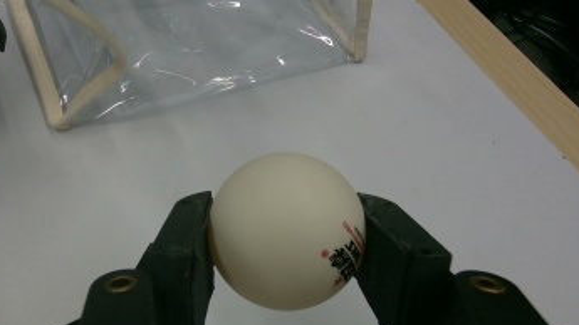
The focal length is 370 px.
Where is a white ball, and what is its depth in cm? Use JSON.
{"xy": [284, 232], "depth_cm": 7.5}
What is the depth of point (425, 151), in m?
0.275
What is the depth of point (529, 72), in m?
0.370
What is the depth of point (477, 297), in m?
0.062
